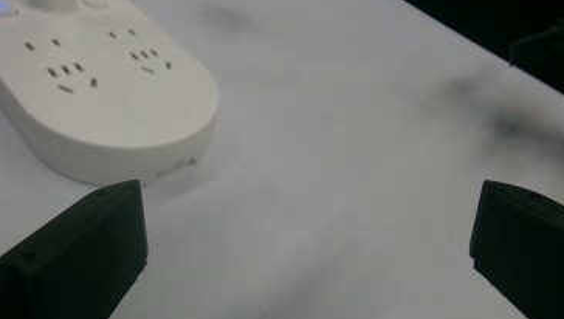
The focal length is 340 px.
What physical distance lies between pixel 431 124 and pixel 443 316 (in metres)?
0.188

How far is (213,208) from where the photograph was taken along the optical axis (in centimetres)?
18.0

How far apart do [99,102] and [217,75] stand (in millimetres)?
115

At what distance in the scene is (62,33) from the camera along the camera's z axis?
18.8 cm

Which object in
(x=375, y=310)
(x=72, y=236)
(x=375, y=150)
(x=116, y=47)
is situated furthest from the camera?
(x=375, y=150)

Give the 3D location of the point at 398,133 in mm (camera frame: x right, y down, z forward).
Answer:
(99, -22, 288)

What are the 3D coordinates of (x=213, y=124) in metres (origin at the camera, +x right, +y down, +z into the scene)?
(-0.039, -0.020, 0.189)

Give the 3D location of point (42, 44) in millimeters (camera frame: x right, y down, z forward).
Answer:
(-127, -61, 177)

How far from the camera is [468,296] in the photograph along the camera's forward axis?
0.630ft

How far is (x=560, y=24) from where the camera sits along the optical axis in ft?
1.069

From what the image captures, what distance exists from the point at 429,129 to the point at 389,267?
16.6 cm

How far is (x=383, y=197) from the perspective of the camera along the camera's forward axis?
0.227 metres

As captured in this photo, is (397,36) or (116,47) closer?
(116,47)

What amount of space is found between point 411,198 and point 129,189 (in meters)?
0.202

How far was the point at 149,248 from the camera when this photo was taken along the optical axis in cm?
15.3

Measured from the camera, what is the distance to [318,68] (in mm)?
321

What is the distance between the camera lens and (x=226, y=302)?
0.486ft

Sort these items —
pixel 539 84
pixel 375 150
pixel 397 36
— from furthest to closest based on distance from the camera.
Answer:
1. pixel 539 84
2. pixel 397 36
3. pixel 375 150

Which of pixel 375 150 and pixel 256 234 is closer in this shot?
pixel 256 234

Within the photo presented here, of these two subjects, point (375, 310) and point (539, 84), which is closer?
point (375, 310)

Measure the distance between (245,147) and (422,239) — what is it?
0.416 ft

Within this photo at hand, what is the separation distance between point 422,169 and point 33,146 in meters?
0.252

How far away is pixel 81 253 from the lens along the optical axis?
0.062 m
